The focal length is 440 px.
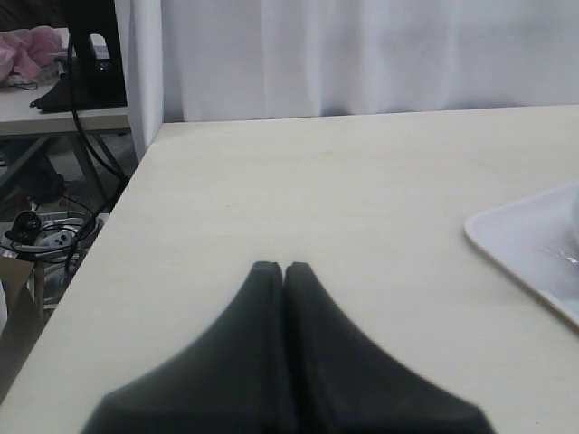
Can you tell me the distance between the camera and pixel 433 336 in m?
0.33

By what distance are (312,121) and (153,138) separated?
23.2cm

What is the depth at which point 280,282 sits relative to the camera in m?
0.10

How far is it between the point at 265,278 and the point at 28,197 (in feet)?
5.98

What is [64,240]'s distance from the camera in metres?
1.36

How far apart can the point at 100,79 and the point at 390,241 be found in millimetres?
605

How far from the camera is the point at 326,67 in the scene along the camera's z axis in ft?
2.14

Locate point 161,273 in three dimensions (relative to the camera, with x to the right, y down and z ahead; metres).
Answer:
(-0.112, 0.068, 0.397)

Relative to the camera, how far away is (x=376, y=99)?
0.68m

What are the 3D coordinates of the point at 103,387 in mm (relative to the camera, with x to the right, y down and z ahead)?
(-125, 130, 306)

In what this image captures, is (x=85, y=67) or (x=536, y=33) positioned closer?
(x=536, y=33)

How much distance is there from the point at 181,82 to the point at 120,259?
1.049 ft

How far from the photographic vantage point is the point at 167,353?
32.6 centimetres

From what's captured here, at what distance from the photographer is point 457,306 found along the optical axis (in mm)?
351

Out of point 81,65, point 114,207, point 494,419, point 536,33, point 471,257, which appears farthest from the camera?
point 81,65

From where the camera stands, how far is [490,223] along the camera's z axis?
0.44m

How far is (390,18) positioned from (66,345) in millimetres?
545

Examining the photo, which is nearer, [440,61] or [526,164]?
[526,164]

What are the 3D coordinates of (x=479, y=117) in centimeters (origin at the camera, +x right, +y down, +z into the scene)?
(28.1, -11.7, 65.6)

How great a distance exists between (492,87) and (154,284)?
1.847 ft

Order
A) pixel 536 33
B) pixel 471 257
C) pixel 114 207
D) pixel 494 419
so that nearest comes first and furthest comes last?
1. pixel 494 419
2. pixel 471 257
3. pixel 114 207
4. pixel 536 33

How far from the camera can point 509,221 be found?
0.44 m

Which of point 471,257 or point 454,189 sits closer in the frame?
point 471,257
